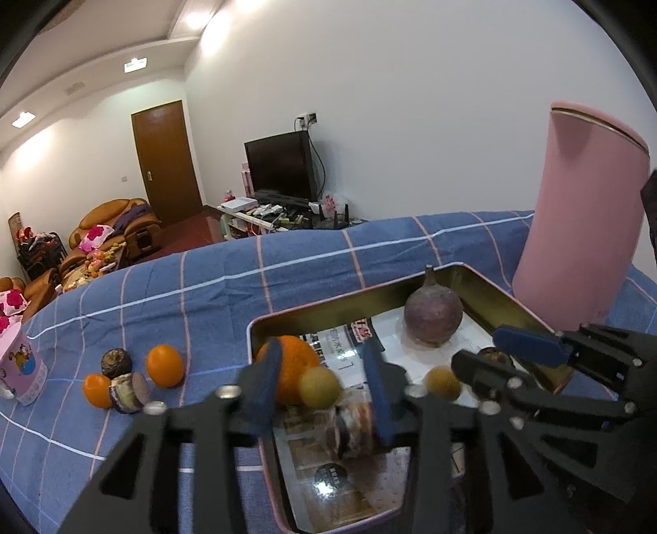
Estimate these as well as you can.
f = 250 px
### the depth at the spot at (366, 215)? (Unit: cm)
The spot at (366, 215) sits about 137.6 centimeters away.

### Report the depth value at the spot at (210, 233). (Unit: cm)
293.2 centimeters.

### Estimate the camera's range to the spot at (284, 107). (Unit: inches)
Somewhere near 57.3 inches.

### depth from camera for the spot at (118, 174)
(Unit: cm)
Roughly 265.7 centimeters.

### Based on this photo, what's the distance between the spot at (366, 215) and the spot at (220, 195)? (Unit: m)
Roughly 2.551 meters in a straight line.

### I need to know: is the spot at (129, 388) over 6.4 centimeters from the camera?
Yes

